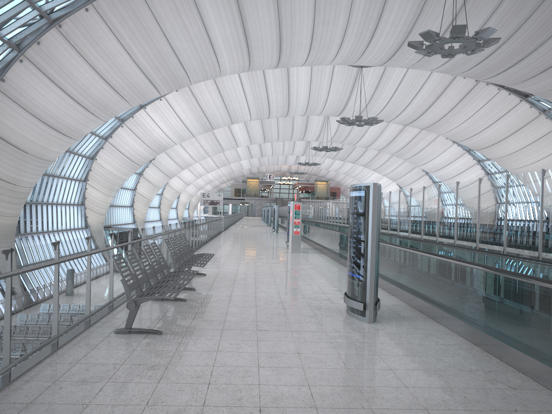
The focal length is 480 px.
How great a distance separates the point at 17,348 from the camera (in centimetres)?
417

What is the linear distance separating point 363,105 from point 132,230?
4193 cm

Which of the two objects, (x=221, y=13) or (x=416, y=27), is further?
(x=416, y=27)

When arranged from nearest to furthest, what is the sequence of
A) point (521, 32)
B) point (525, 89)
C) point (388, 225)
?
point (388, 225)
point (521, 32)
point (525, 89)

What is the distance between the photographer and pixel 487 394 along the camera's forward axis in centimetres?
394

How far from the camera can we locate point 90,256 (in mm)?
5860

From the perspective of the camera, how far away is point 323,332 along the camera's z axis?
5795 mm

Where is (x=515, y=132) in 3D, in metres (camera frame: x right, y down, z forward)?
(22.92, -7.14, 45.74)

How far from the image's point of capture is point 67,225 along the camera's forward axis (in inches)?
1651

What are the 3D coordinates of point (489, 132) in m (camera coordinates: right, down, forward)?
(21.01, -7.30, 47.11)

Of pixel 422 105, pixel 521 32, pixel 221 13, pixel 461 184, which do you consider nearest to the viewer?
pixel 461 184

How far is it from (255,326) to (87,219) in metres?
44.1

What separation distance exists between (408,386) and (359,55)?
30.1 m

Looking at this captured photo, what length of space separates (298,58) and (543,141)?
2811 cm

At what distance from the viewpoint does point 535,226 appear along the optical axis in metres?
7.15

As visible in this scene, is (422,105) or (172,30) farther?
(422,105)

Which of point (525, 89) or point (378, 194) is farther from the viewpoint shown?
point (525, 89)

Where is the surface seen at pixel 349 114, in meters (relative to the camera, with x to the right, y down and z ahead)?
(7.68, -9.70, 49.86)

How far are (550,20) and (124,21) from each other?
2283cm

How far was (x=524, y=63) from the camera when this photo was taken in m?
30.0

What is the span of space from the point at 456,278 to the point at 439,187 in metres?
4.95

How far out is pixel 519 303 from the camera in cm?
479

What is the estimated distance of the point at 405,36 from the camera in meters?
28.5
